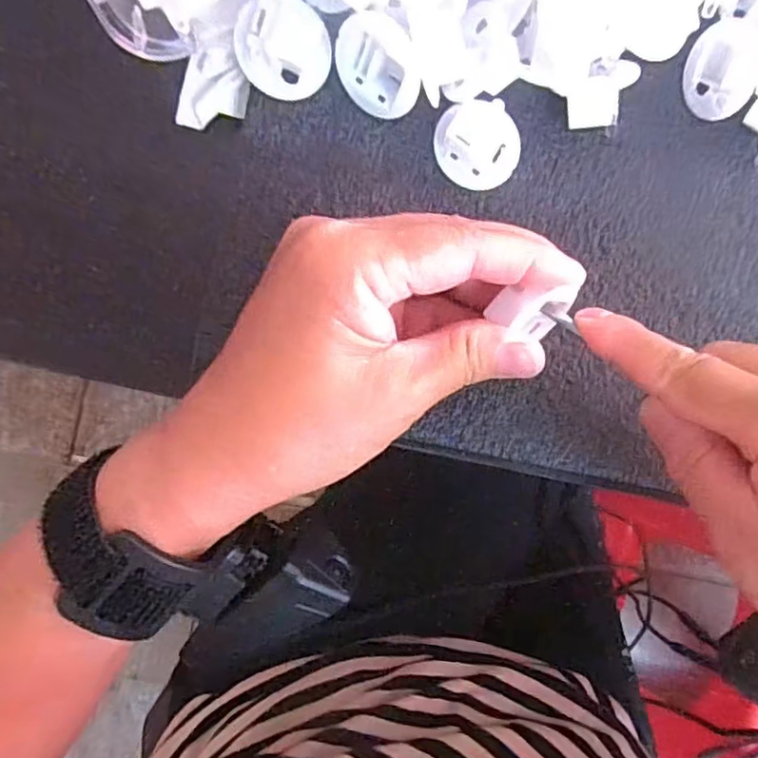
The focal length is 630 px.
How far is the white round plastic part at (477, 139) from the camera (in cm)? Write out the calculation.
Edges: (475, 99), (475, 191)
Actual span ≈ 3.6 cm
Apparent span = 191 - 99 = 92 px
Depth = focal length * actual span / apparent span = 630 * 3.6 / 92 = 24.7 cm
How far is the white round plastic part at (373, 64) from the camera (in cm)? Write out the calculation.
Edges: (377, 11), (377, 118)
Actual span ≈ 3.9 cm
Apparent span = 118 - 11 = 107 px
Depth = focal length * actual span / apparent span = 630 * 3.9 / 107 = 23.0 cm
